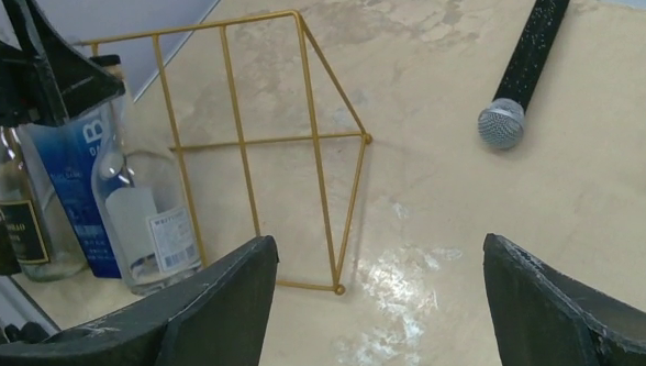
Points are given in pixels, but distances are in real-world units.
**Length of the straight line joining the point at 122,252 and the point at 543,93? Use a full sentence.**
The Euclidean distance from the point at 122,252 to the point at 543,93 measures 0.509 meters.

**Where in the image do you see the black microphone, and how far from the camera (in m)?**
522,65, 0.514 meters

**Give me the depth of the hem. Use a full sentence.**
I can't tell, because I don't see any hem.

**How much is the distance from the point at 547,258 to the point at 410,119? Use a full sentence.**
The vector from the point at 547,258 to the point at 410,119 has a length of 0.235 meters.

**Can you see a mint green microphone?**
No.

